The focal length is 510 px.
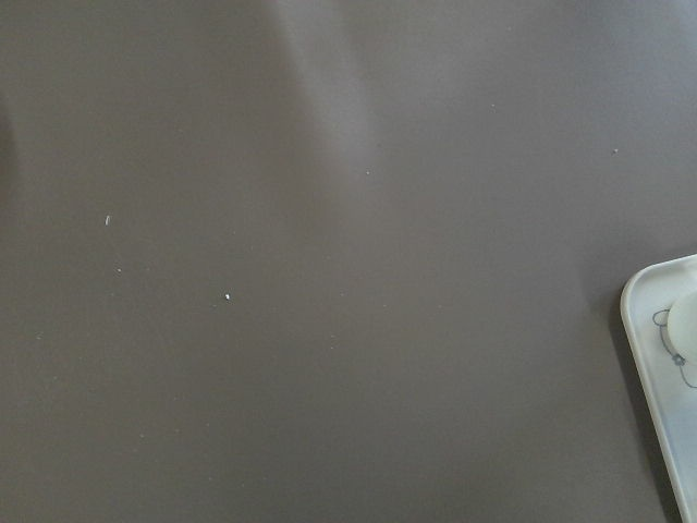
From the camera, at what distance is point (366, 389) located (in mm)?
361

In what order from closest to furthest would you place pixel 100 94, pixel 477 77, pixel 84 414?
pixel 84 414 → pixel 100 94 → pixel 477 77

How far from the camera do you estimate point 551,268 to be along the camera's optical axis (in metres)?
0.39

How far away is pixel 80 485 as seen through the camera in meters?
0.33

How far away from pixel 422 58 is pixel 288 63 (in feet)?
0.35

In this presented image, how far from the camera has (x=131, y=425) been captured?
0.34 m

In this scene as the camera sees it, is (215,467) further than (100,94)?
No

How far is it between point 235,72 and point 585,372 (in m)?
0.35

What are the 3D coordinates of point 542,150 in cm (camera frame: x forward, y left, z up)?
(40.0, -15.3, 9.0)

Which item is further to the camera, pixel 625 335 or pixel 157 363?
pixel 625 335

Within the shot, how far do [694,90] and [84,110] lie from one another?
0.49m

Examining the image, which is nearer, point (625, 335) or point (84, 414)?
point (84, 414)

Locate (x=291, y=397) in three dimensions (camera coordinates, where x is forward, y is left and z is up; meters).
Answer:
(0.355, 0.040, -0.093)

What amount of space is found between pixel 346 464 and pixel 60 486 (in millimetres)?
190

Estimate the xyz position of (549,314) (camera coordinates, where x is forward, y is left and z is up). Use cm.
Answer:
(38.2, -15.1, -3.8)

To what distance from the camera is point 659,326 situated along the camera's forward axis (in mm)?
388

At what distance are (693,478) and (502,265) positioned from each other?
212 millimetres

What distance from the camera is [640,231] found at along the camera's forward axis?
0.40 metres

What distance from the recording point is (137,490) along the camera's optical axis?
1.104ft

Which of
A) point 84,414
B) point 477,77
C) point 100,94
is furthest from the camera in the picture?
point 477,77

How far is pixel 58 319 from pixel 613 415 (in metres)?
0.40

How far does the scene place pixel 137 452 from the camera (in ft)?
1.11

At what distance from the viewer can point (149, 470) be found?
33.9 cm
